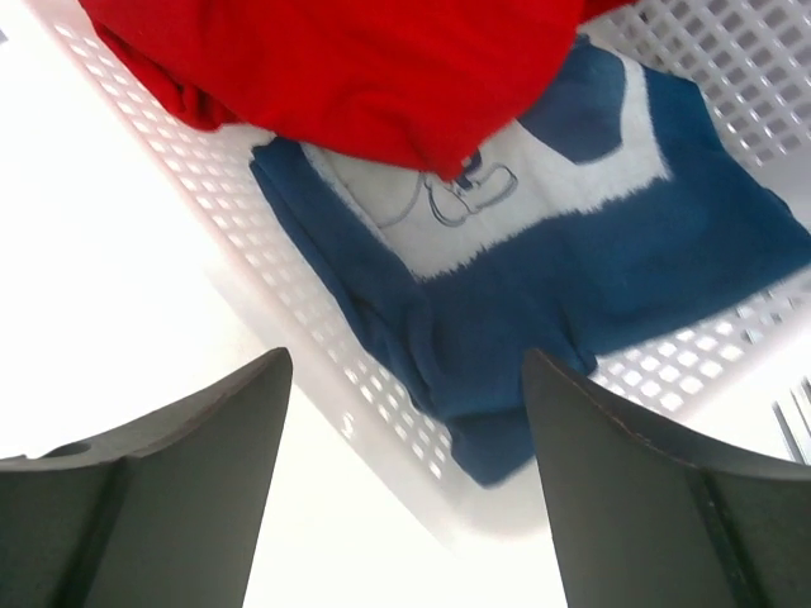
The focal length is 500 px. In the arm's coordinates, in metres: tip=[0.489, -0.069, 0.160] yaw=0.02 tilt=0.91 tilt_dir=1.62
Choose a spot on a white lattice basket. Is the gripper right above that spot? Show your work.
White lattice basket: at (165, 164)
Going straight down, the gripper lands at: (411, 354)
Offset right in the picture: about -0.095 m
Offset up in the picture: about 0.077 m
Picture right, in the arm's axes = (cos(yaw), sin(yaw)) = (cos(0.02), sin(0.02)) = (1.000, 0.020)
Picture up, in the arm's axes = (-sin(yaw), cos(yaw)) = (-0.020, 1.000)
Move = offset right * picture right + offset up * picture up = -0.095 * (1.000, 0.020) + 0.077 * (-0.020, 1.000) = (-0.097, 0.075) m
New position = tip + move = (0.489, -0.069) + (-0.097, 0.075) = (0.392, 0.006) m
Distance to move = sqrt((-0.097)^2 + 0.075^2) = 0.123 m
Lined up (within 0.02 m)? 0.123 >= 0.02, so no
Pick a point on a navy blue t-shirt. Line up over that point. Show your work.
Navy blue t-shirt: at (610, 290)
Going straight down, the gripper lands at: (411, 354)
Offset right in the picture: about 0.095 m
Offset up in the picture: about 0.029 m
Picture right, in the arm's axes = (cos(yaw), sin(yaw)) = (cos(0.02), sin(0.02)) = (1.000, 0.020)
Picture up, in the arm's axes = (-sin(yaw), cos(yaw)) = (-0.020, 1.000)
Move = offset right * picture right + offset up * picture up = 0.095 * (1.000, 0.020) + 0.029 * (-0.020, 1.000) = (0.094, 0.031) m
New position = tip + move = (0.489, -0.069) + (0.094, 0.031) = (0.583, -0.038) m
Distance to move = sqrt(0.094^2 + 0.031^2) = 0.099 m
Lined up to begin with (within 0.02 m)? 0.099 >= 0.02, so no
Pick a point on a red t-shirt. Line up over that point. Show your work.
Red t-shirt: at (380, 63)
Going straight down, the gripper lands at: (411, 354)
Offset right in the picture: about -0.013 m
Offset up in the picture: about 0.136 m
Picture right, in the arm's axes = (cos(yaw), sin(yaw)) = (cos(0.02), sin(0.02)) = (1.000, 0.020)
Picture up, in the arm's axes = (-sin(yaw), cos(yaw)) = (-0.020, 1.000)
Move = offset right * picture right + offset up * picture up = -0.013 * (1.000, 0.020) + 0.136 * (-0.020, 1.000) = (-0.016, 0.136) m
New position = tip + move = (0.489, -0.069) + (-0.016, 0.136) = (0.473, 0.067) m
Distance to move = sqrt((-0.016)^2 + 0.136^2) = 0.137 m
Lined up to begin with (within 0.02 m)? 0.137 >= 0.02, so no
